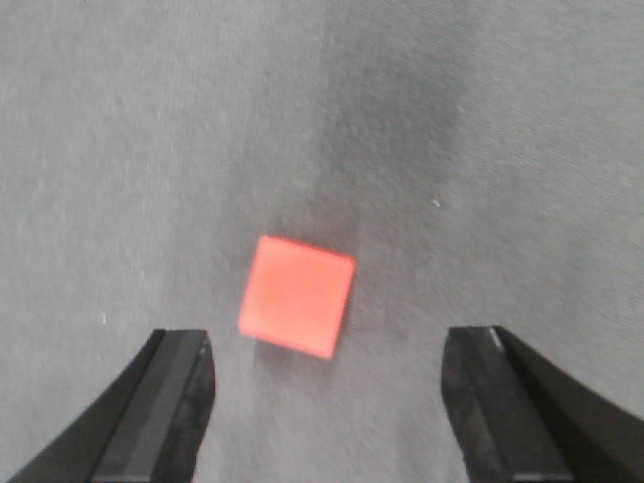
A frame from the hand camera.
What width must the gripper clear to close on the small matte red magnetic block located at (298, 287)? Measure in m.
Answer: 0.04
What's the distance from my viewpoint to the small matte red magnetic block located at (298, 287)? Measure in m.
Answer: 0.18
